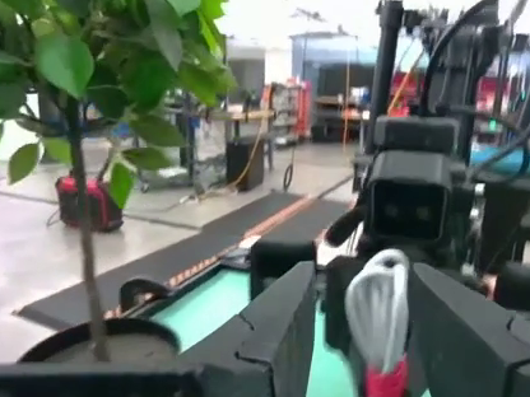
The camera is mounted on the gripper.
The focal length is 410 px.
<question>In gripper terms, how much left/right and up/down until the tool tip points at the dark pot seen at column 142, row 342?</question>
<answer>Left: 174 mm, down: 182 mm</answer>
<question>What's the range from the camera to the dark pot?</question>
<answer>Approx. 364 mm</answer>
